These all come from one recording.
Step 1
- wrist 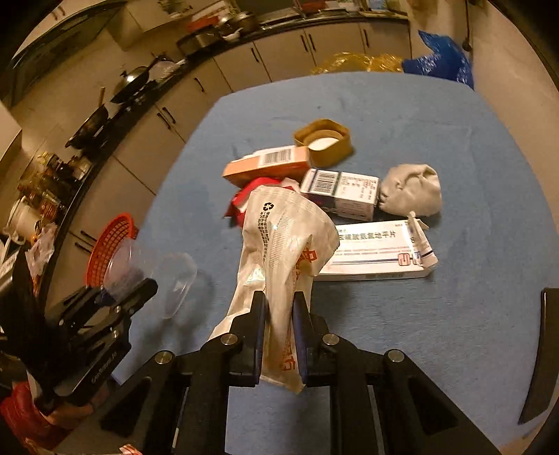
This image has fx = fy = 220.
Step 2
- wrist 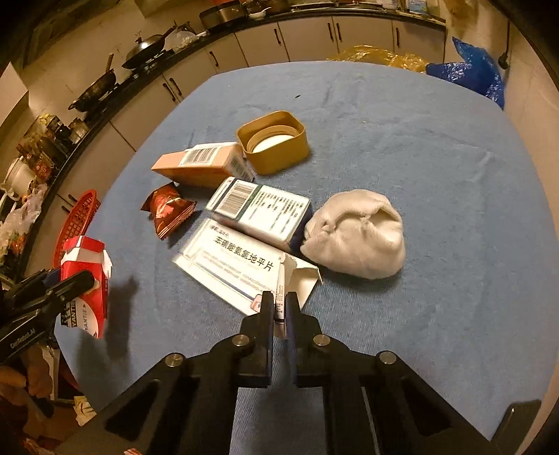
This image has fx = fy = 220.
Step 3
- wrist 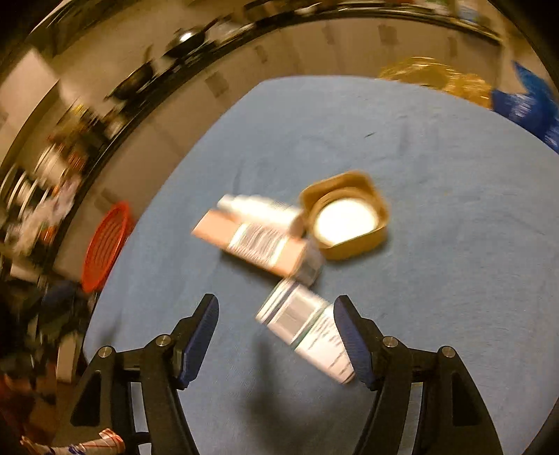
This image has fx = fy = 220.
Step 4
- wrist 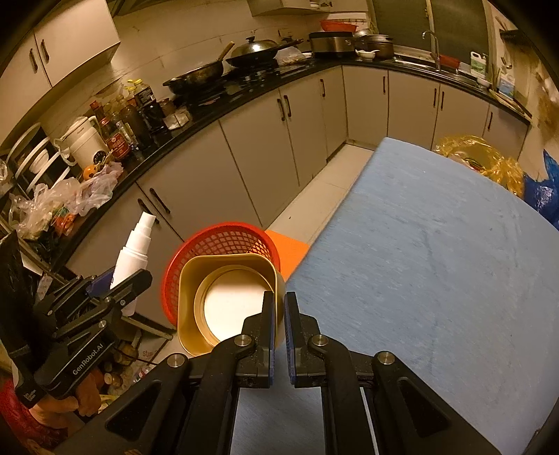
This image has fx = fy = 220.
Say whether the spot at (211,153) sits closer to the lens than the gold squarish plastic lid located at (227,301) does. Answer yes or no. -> No
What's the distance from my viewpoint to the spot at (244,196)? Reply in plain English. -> It's roughly 102.2cm from the lens.
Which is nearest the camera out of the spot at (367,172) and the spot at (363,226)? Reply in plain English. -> The spot at (363,226) is closer.
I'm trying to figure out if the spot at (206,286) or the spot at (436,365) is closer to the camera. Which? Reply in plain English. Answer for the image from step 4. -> Closer: the spot at (206,286)
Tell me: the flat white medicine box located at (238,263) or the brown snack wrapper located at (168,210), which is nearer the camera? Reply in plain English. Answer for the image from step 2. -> The flat white medicine box is the nearer one.
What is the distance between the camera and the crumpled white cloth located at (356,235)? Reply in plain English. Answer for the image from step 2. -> 10.8cm, roughly.
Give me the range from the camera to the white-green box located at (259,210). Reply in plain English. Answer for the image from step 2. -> It's 14.8cm away.
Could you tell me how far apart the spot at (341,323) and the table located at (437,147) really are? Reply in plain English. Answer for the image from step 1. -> I'd say 26.9cm.
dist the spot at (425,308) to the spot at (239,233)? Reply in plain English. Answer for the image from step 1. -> The distance is about 21.6cm.
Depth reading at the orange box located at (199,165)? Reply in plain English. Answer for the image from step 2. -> It's 17.1cm away.
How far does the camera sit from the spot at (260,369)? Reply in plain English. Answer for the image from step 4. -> Looks like 6.2cm.
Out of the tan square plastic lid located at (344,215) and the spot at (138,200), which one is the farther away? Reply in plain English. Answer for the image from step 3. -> Farther: the spot at (138,200)
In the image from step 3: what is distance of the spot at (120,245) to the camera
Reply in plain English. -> Estimated at 30.5cm.
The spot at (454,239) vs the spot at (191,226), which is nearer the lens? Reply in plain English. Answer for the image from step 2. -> It looks like the spot at (454,239) is nearer.
